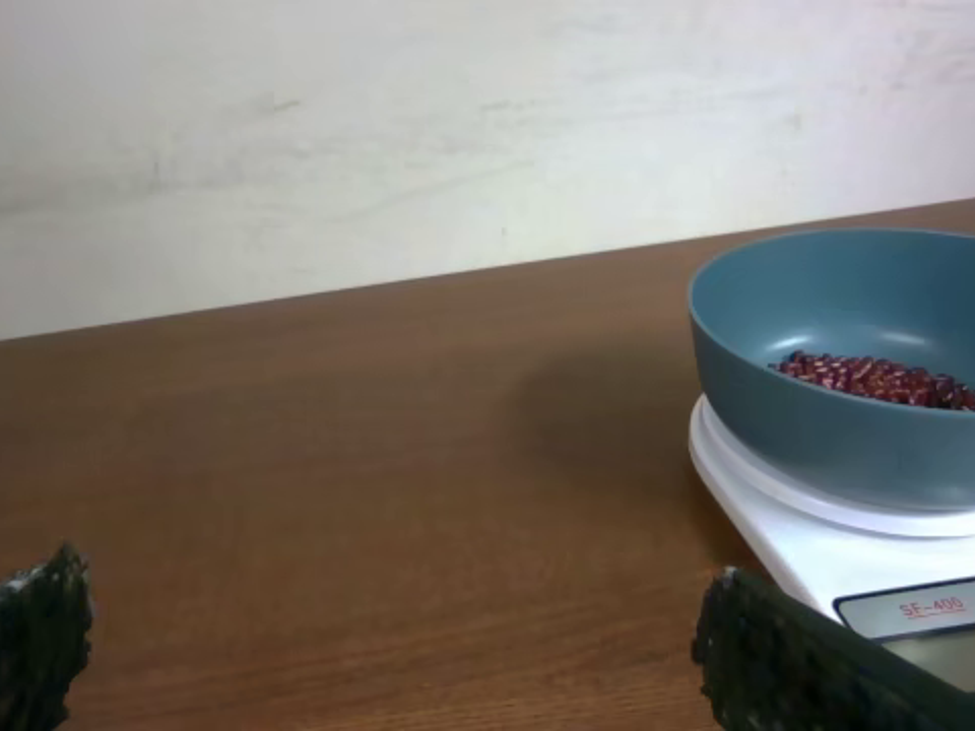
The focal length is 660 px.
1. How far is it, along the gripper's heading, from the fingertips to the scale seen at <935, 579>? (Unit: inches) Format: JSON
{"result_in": 4.8}
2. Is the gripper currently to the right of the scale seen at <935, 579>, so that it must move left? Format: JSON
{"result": false}
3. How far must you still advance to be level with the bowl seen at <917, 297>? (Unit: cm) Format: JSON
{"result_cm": 24.7}
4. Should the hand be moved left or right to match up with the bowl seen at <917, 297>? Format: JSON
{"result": "right"}
